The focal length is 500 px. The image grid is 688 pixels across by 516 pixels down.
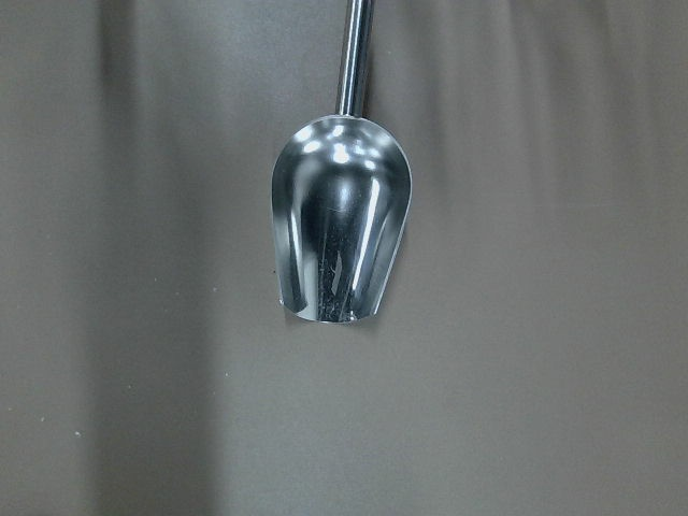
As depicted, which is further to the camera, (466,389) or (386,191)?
(466,389)

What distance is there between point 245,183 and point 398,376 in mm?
186

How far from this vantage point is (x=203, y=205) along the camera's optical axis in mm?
370

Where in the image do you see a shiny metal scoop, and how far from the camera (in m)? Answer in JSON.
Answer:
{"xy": [340, 232], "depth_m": 0.346}

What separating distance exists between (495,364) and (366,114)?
216 mm

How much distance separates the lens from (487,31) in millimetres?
391

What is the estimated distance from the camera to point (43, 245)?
14.17 inches

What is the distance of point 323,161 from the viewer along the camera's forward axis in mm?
336

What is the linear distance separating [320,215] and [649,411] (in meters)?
0.300

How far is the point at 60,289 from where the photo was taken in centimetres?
36.0

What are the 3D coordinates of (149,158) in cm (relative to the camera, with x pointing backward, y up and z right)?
(-36.8, 7.2, -14.5)

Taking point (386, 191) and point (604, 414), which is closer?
point (386, 191)

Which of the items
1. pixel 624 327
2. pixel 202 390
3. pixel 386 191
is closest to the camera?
pixel 386 191

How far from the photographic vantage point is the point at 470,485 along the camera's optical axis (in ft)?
1.236

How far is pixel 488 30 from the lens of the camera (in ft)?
1.282

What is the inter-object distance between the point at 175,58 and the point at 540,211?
30.2cm

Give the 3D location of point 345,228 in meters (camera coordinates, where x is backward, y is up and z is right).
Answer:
(-0.346, 0.019, 0.000)

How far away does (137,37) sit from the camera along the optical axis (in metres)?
0.371
